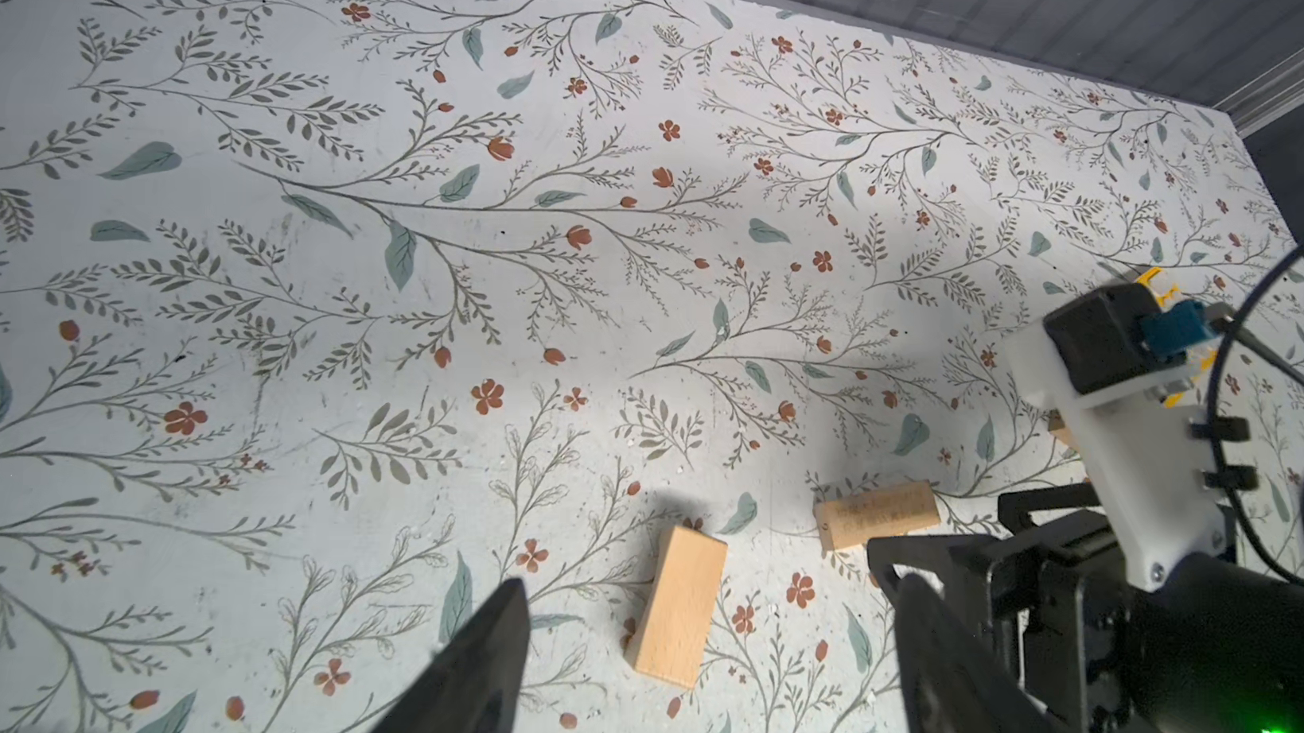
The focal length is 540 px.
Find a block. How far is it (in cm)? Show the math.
Location: (665, 653)
Endpoints: (650, 597), (711, 616)
Size in the image = √((711 - 650)² + (616 - 597)²) = 64 px
Physical size ≈ 3.0 cm
Depth = focal length × physical size / size in the image = 540 × 3.0 / 64 = 25.3 cm
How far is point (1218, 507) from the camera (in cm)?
19.7
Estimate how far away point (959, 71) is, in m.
0.524
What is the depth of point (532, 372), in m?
0.299
